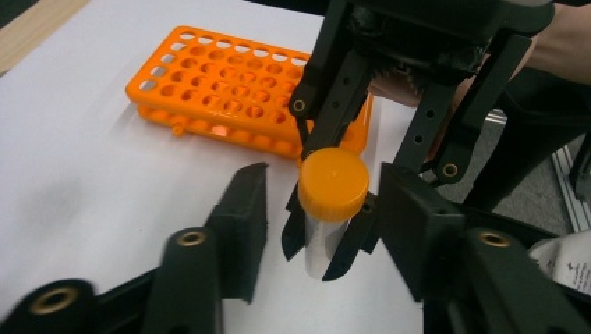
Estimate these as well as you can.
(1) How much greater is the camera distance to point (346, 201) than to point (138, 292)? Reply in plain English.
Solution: That's about 3.0 cm.
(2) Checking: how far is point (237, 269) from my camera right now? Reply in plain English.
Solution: About 7.2 cm.
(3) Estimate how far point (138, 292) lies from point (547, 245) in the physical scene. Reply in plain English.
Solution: Somewhere around 42.2 cm.
